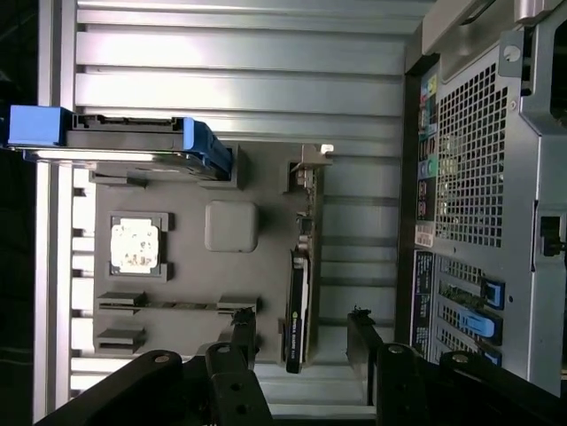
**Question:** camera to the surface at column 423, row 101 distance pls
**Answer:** 12.3 in

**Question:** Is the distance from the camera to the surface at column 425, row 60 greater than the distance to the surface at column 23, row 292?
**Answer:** no

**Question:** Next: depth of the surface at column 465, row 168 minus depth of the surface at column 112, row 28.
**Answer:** -3.8 in

